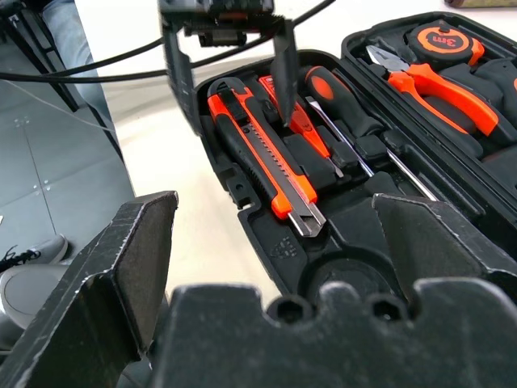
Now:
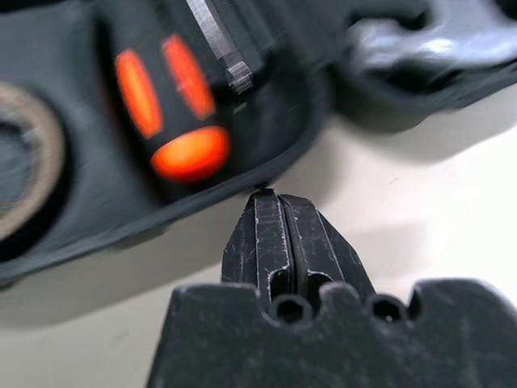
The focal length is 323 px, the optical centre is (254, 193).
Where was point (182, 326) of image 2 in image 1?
on the gripper
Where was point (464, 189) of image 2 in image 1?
out of view
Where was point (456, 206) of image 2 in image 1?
out of view
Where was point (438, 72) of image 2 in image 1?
out of view
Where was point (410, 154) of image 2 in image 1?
out of view
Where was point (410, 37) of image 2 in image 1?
out of view
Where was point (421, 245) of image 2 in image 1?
out of view
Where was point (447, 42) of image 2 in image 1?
out of view
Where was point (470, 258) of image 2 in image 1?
out of view
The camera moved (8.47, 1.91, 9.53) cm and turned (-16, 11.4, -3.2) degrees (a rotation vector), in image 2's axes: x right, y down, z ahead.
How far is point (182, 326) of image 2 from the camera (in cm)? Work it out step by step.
Same point in image 1: it moves with the camera, so can't triangulate
Estimated depth ~ 4.8 cm
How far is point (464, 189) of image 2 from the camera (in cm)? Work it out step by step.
Same point in image 1: out of view, so can't triangulate
Estimated depth ~ 12.1 cm
